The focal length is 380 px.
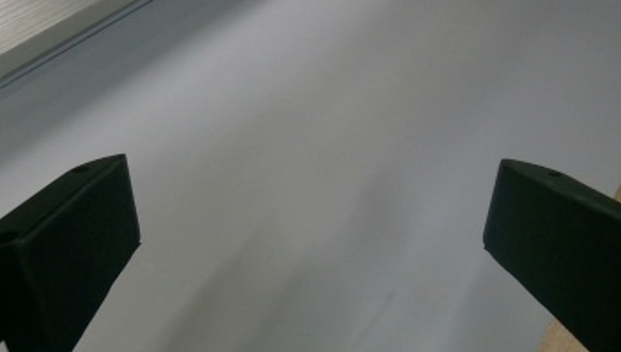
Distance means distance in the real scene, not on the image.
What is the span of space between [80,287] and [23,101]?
0.468 ft

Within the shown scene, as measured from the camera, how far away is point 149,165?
0.153 meters

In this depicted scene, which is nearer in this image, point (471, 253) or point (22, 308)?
point (22, 308)

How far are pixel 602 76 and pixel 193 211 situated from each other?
204 mm

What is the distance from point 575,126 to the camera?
0.179m

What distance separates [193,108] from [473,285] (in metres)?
0.134

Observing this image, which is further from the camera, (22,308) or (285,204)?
(285,204)

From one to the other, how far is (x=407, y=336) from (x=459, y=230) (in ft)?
0.149

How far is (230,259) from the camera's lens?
0.134 metres

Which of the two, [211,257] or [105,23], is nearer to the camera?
[211,257]

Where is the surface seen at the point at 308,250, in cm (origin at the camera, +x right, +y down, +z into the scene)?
(-0.1, 2.7, 13.9)

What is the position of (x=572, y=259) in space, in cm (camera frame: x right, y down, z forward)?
(4.8, 1.5, 7.3)

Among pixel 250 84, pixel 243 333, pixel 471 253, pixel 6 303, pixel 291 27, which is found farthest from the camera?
pixel 291 27

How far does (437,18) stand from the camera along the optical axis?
217 millimetres

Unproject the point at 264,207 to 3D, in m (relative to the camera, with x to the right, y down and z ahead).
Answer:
(-0.018, 0.012, 0.147)

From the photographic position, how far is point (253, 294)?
12.8cm

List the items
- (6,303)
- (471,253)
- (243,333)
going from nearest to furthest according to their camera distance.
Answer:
1. (6,303)
2. (243,333)
3. (471,253)

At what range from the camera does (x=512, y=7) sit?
22.5 cm

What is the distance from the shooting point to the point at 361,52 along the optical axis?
0.198m

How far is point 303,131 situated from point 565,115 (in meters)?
0.120

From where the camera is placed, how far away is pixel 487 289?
13.6 cm

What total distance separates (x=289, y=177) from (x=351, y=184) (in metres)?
0.025

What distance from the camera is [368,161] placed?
0.162 metres
